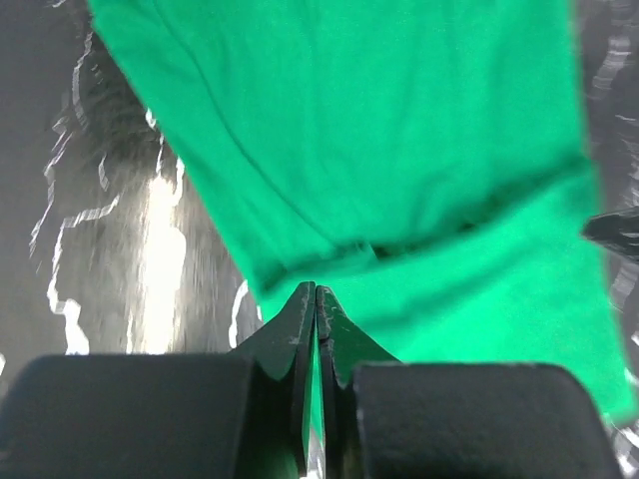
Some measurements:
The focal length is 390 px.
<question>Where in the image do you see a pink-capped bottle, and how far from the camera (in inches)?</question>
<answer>This image doesn't seem to have a pink-capped bottle in it.</answer>
<question>What is the depth value of pixel (40, 239)?</question>
<answer>Around 8.1 inches.</answer>
<question>If I'm looking through this camera, how far away is pixel (79, 155)?</question>
<answer>7.8 inches.</answer>
<question>need distance pixel (565, 118) to the green cloth at pixel (399, 150)</question>
<answer>Estimated: 4.1 inches.</answer>
